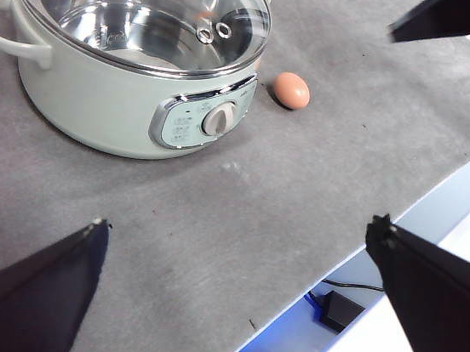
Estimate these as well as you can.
Prompt: my fingertips and the reddish-brown egg at (290, 88): how far apart in centimetres? Format: JSON
Response: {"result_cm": 42.6}

Prompt: How far sideways must you move the gripper to be aligned with the handle at (5, 2) in centimetres? Format: JSON Positive means right.
Response: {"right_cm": -19.6}

Prompt: left/right + up/down from the gripper axis to the lid
In centimetres, please. Format: JSON Count right and up as positive.
Response: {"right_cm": -12.5, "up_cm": 4.3}

Prompt: wrist cam says up or down from the gripper's centerline for the handle at (5, 2)? Format: JSON
Response: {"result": "up"}

Prompt: Along the approach vector, what's the offset from the TCP to the knob at (219, 120) in centimetres? Format: JSON
Response: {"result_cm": 23.9}

